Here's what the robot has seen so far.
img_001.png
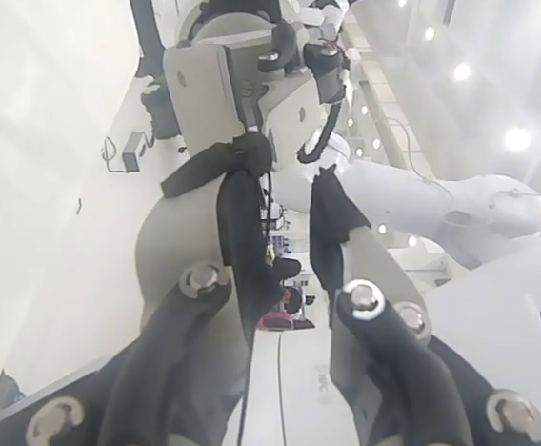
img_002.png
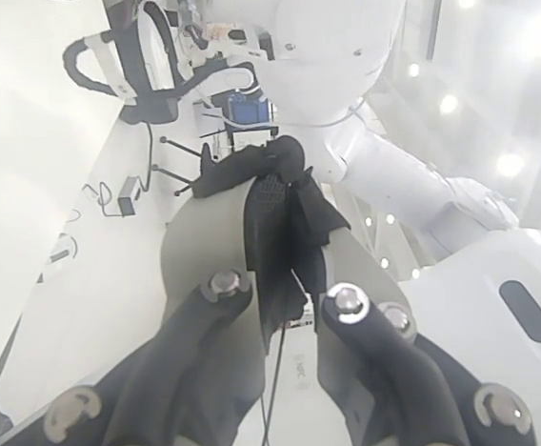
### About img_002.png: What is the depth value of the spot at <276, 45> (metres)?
0.24 m.

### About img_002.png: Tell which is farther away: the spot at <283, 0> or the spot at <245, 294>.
The spot at <283, 0>.

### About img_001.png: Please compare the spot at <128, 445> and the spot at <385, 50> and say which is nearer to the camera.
The spot at <128, 445>.

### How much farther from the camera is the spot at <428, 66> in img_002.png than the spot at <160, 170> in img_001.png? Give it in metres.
2.64 m.

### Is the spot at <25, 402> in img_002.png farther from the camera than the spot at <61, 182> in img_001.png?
Yes.

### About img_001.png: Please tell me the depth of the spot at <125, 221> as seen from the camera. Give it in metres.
2.51 m.

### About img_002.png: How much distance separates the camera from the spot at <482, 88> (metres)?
4.99 m.

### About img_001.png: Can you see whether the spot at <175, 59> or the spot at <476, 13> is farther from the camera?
The spot at <476, 13>.

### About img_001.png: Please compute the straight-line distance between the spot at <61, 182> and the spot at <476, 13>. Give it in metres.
6.02 m.

